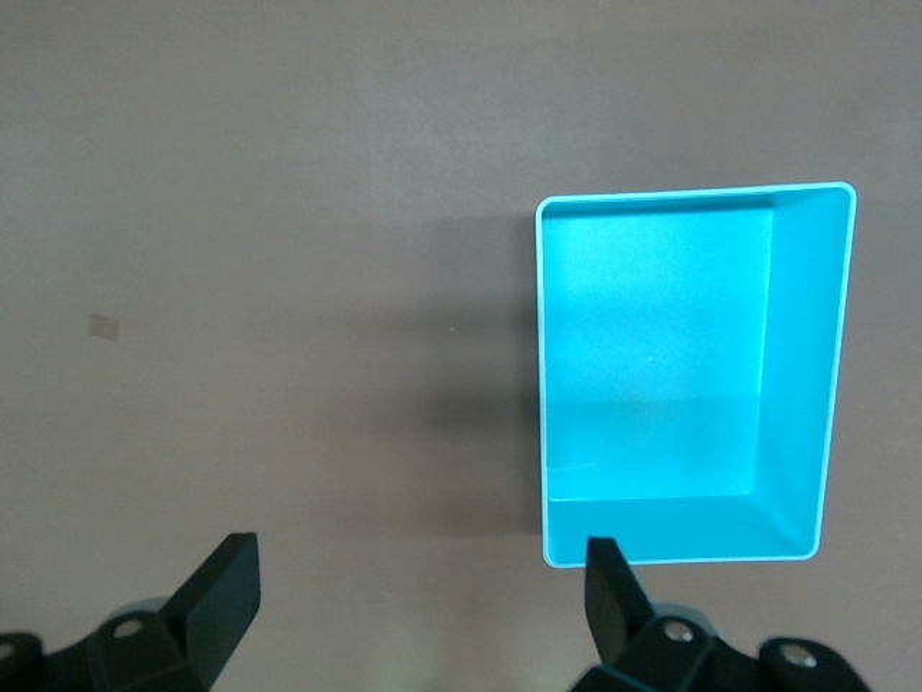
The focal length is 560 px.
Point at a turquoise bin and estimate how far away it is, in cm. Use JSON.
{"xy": [693, 303], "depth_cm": 53.8}
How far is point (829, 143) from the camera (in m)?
0.50
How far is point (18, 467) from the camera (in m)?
0.60
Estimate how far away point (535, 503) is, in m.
0.59
